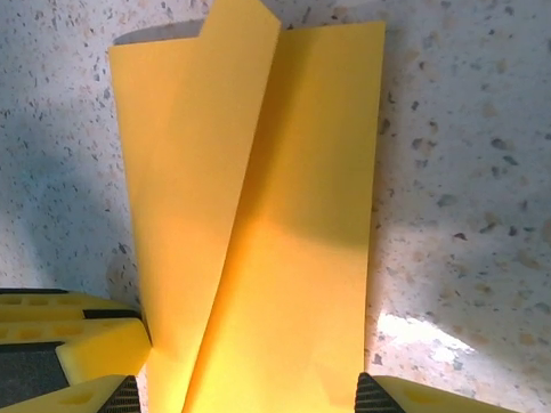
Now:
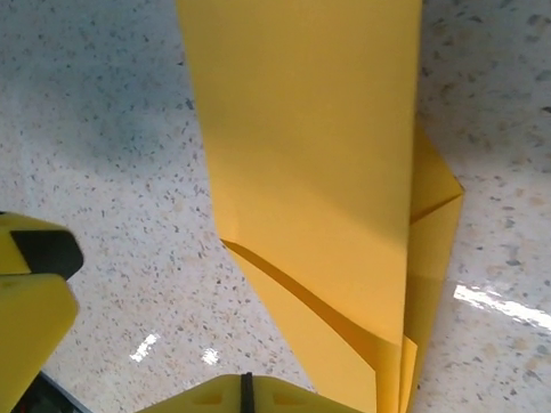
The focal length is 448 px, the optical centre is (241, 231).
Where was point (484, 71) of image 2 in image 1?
[383, 199]
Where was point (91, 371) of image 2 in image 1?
out of view
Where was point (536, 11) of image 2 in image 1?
[417, 135]
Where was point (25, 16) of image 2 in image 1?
out of view
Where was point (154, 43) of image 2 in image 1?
[83, 192]
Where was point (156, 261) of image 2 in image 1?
hidden
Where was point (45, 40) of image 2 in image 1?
out of view
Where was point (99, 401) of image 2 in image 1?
out of view
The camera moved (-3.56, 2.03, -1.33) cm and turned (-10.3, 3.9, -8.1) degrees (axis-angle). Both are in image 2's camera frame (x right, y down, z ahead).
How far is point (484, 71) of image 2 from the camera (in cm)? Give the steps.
Same point in image 1: (383, 199)
Lens distortion: small
With the camera's turn undone = (383, 199) rotated by (10.3, -3.9, 8.1) degrees = (362, 136)
Parallax in x = 362 - 484 = -122 px
Pixels from centre = 362 - 241 = 121 px
Depth = (focal length * move right - pixels from centre * move ahead) / parallax = (448 * (-3.56) - 121 * (-1.33)) / (-122) = (-1594.88 - (-160.93)) / (-122) = -1433.95 / (-122) = 11.8 cm
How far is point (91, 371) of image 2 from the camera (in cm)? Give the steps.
Same point in image 1: out of view, so can't triangulate
Depth ≈ 33.2 cm
